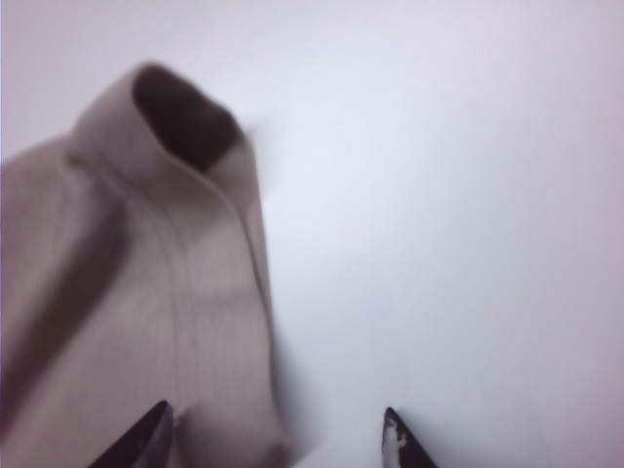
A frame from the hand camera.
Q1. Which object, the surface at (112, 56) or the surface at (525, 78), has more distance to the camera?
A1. Farther: the surface at (112, 56)

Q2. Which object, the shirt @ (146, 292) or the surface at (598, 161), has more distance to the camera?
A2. Farther: the shirt @ (146, 292)

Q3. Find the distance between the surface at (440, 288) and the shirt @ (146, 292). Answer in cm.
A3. Looks like 7.9 cm.

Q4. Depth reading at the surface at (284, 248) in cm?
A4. It's 11.9 cm away.

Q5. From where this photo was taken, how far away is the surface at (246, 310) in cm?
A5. I'd estimate 11.7 cm.

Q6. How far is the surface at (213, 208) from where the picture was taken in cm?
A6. About 12.2 cm.

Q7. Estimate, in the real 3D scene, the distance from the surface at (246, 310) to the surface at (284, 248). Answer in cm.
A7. ~1.9 cm

